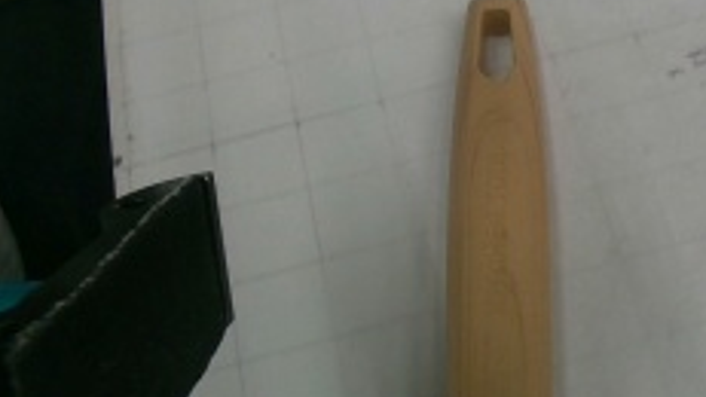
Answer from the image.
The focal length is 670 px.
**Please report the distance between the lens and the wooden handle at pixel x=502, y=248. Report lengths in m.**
0.137 m.

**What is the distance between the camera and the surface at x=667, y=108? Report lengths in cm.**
16.2 cm.

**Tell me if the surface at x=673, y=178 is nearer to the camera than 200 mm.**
Yes.

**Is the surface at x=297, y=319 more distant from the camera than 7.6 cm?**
Yes.

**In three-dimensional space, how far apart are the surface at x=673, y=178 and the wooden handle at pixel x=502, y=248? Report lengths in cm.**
5.5 cm.

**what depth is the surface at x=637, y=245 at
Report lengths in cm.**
15.3 cm.

